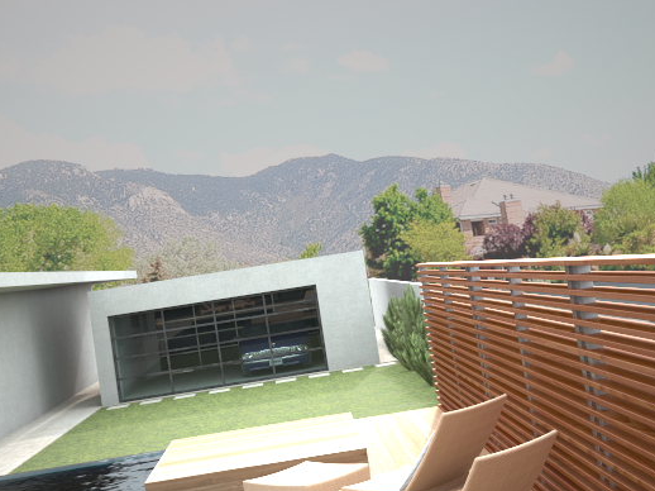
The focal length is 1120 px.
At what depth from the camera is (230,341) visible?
90.2ft

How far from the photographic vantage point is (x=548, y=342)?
725 cm

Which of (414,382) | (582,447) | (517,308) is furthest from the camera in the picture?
(414,382)

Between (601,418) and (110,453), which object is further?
(110,453)

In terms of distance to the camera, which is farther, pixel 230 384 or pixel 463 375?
pixel 230 384

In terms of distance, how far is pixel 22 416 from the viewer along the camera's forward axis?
83.5ft

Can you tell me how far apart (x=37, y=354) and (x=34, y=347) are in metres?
0.26

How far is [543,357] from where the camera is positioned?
25.8ft

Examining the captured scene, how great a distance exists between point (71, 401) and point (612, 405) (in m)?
25.4

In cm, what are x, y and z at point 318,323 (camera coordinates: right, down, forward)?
(-24, 189, 2762)

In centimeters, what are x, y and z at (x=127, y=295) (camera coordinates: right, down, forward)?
(-488, 120, 2731)

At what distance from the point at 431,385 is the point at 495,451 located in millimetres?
11005

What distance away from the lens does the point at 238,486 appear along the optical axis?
10122 millimetres

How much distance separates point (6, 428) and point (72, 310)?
30.3 ft

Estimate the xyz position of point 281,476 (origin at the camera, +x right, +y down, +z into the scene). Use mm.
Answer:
(-377, 1869, 9243)

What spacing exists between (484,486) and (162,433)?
14.9 m

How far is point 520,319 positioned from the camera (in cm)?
822

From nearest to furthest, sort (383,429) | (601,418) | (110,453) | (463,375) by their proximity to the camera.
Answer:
(601,418)
(463,375)
(383,429)
(110,453)

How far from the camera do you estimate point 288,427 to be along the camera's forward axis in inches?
481

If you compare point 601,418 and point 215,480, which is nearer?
point 601,418

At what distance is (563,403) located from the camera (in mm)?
7402

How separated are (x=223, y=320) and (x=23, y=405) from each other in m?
5.06

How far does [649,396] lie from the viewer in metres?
5.52
